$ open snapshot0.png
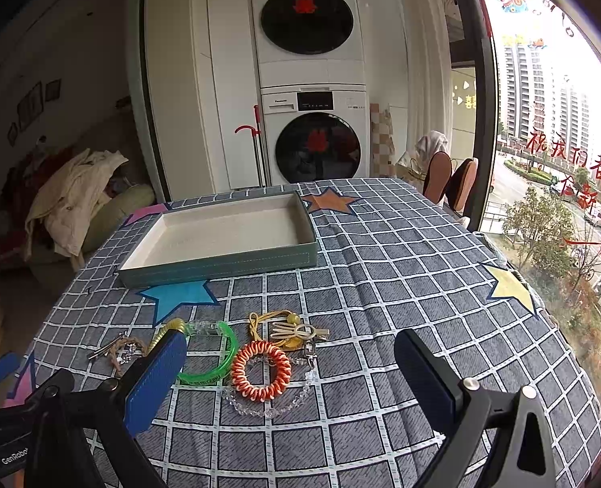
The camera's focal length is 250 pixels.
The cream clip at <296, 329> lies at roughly 227 mm from the camera.
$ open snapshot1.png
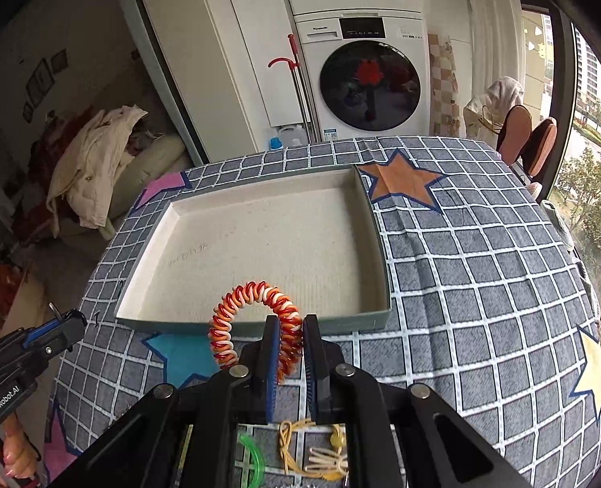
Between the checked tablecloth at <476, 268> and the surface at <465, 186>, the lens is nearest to the checked tablecloth at <476, 268>.
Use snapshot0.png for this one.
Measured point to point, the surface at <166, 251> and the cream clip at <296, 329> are 288 mm apart.
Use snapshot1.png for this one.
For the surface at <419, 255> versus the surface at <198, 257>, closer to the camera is the surface at <419, 255>.
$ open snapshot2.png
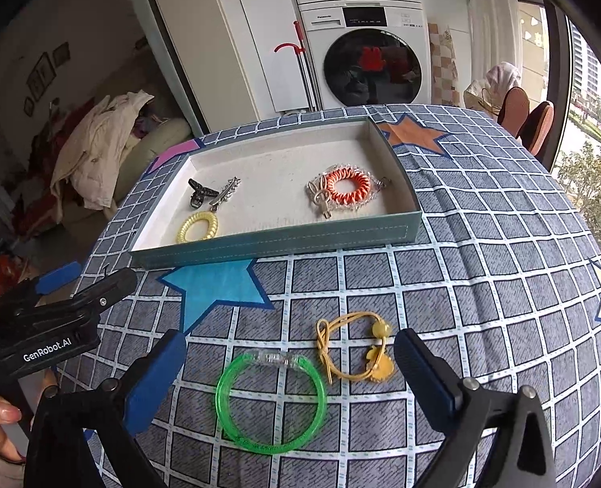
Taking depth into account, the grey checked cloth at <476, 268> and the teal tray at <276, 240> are 175 mm apart.
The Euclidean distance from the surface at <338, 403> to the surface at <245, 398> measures 64 mm.
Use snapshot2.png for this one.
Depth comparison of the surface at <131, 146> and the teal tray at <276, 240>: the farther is the surface at <131, 146>.
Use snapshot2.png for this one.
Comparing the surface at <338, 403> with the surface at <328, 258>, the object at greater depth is the surface at <328, 258>.
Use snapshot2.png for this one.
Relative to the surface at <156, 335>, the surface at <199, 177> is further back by 171 mm.
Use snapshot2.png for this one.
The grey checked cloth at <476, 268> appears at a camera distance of 171 mm.
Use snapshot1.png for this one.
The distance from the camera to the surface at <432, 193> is 303 mm.
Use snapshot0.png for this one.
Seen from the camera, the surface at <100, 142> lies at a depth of 1163 mm.
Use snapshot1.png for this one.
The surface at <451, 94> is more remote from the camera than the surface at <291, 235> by 657 mm.
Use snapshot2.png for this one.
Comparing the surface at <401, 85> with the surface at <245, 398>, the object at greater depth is the surface at <401, 85>.
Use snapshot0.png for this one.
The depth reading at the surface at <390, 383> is 178 mm.
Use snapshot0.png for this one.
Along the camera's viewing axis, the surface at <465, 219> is 1008 mm out.
